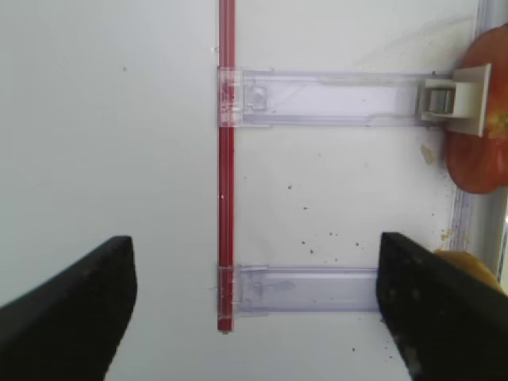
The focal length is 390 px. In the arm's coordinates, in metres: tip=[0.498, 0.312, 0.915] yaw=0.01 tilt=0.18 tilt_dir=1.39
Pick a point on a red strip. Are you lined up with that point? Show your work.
Red strip: pixel (227, 159)
Where the gripper would land: (247, 169)
Gap right in the image ≈ -0.014 m
Gap up in the image ≈ 0.007 m
Image right, in the arm's axes = (cos(yaw), sin(yaw)) = (cos(0.01), sin(0.01)) = (1.000, 0.010)
Image up, in the arm's axes = (-sin(yaw), cos(yaw)) = (-0.010, 1.000)
Move = gap right · image right + gap up · image up = -0.014 · (1.000, 0.010) + 0.007 · (-0.010, 1.000) = (-0.014, 0.007) m
New position = tip + move = (0.498, 0.312) + (-0.014, 0.007) = (0.484, 0.319) m
Distance to move = √((-0.014)² + 0.007²) = 0.016 m
Lined up (within 0.02 m)? 0.016 < 0.02, so yes
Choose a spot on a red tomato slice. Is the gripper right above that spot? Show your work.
Red tomato slice: pixel (480, 150)
Where the gripper would land: (247, 169)
Gap right in the image ≈ 0.130 m
Gap up in the image ≈ 0.019 m
Image right, in the arm's axes = (cos(yaw), sin(yaw)) = (cos(0.01), sin(0.01)) = (1.000, 0.010)
Image up, in the arm's axes = (-sin(yaw), cos(yaw)) = (-0.010, 1.000)
Move = gap right · image right + gap up · image up = 0.130 · (1.000, 0.010) + 0.019 · (-0.010, 1.000) = (0.130, 0.020) m
New position = tip + move = (0.498, 0.312) + (0.130, 0.020) = (0.628, 0.332) m
Distance to move = √(0.130² + 0.020²) = 0.132 m
Lined up (within 0.02 m)? 0.132 ≥ 0.02, so no
